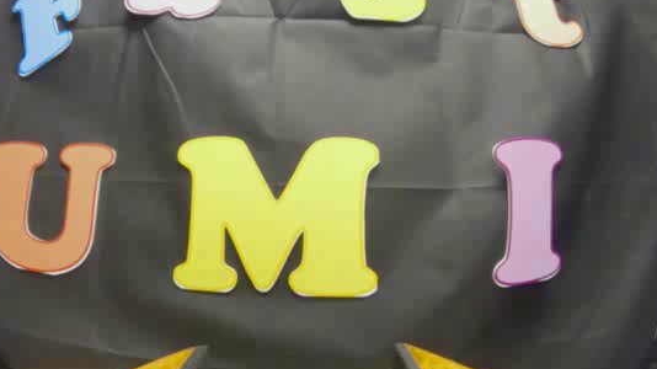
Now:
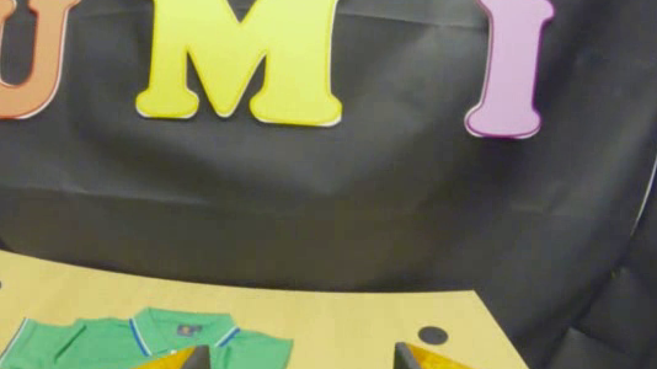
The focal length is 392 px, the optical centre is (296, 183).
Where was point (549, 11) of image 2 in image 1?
[557, 155]
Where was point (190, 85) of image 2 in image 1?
[228, 260]
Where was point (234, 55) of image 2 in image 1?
[272, 233]
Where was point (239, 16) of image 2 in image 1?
[275, 193]
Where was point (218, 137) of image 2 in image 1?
[257, 309]
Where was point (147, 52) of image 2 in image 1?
[184, 225]
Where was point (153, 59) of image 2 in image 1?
[191, 234]
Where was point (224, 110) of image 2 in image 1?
[263, 284]
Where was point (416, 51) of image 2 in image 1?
[443, 216]
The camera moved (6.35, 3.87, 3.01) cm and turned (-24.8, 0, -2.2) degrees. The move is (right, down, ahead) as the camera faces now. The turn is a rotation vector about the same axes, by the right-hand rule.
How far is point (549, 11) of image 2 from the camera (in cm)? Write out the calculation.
Same point in image 1: (557, 155)
Lens distortion: too large to triangulate
Depth by eye ≈ 53.9 cm
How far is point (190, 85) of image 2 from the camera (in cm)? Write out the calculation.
Same point in image 1: (228, 260)
Lens distortion: too large to triangulate
Depth by eye ≈ 63.1 cm
